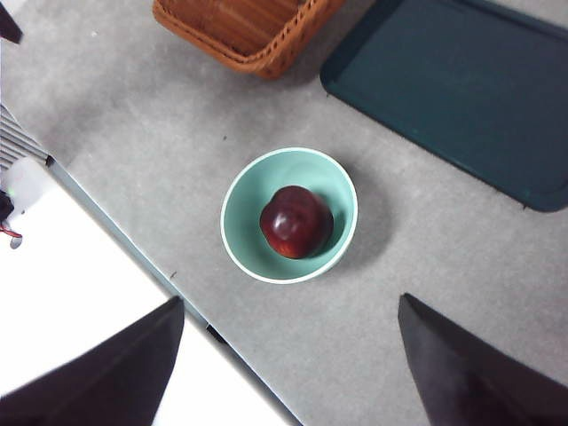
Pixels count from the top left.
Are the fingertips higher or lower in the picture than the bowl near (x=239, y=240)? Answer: lower
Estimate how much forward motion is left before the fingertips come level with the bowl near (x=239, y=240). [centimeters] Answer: 21 centimeters
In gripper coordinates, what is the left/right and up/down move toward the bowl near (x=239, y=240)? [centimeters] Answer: left 5 centimeters and down 8 centimeters
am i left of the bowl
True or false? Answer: false
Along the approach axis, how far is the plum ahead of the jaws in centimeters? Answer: 20 centimeters
